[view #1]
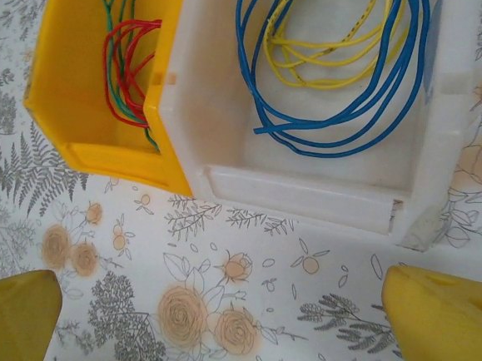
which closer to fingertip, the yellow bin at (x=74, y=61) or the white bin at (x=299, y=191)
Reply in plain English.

It's the white bin.

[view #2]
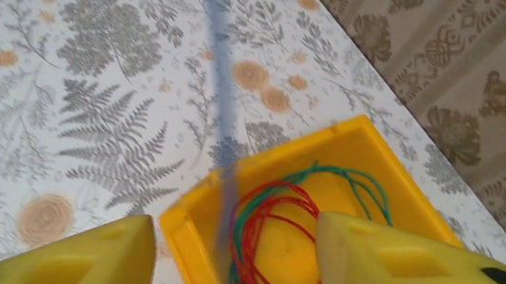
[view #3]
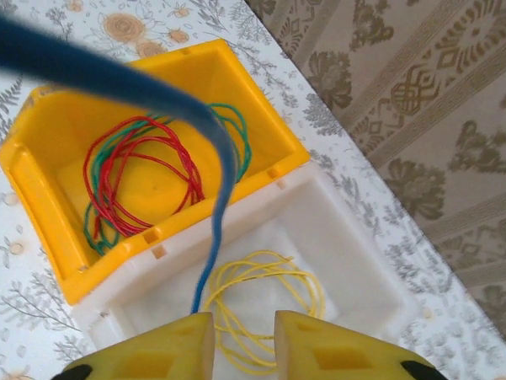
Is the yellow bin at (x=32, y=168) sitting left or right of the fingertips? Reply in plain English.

Hmm, left.

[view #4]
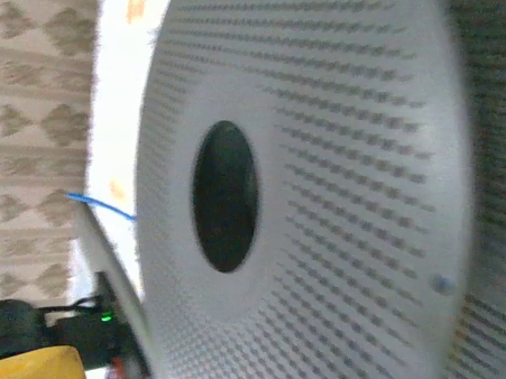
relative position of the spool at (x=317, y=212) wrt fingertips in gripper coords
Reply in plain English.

Looks like 0.4 cm right, 2.1 cm up and 3.1 cm forward.

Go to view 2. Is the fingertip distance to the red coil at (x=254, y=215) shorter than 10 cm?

No.

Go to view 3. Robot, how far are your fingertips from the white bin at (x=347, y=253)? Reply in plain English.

15.3 cm from the fingertips.

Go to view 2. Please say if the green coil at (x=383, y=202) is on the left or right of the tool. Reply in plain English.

Right, I think.

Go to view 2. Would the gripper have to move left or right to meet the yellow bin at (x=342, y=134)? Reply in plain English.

Easy: right.

